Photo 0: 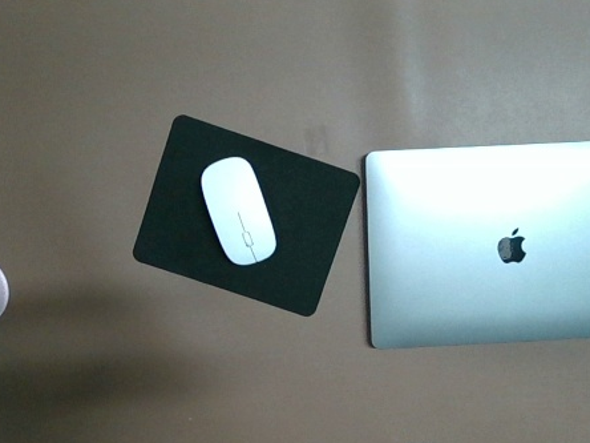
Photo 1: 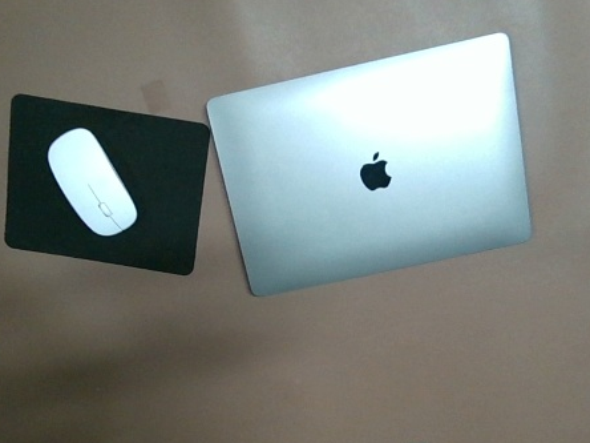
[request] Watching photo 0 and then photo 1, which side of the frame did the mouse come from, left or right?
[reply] Right.
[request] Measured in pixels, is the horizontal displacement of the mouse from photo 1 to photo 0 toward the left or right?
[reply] Right.
